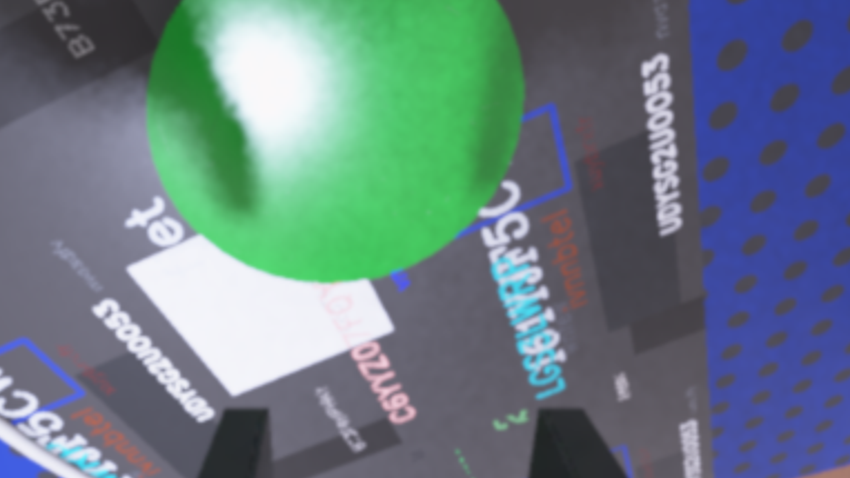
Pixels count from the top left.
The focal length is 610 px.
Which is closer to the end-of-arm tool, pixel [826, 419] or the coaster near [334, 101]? the coaster near [334, 101]
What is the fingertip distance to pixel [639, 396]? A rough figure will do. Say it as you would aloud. one hundred fifty-six millimetres
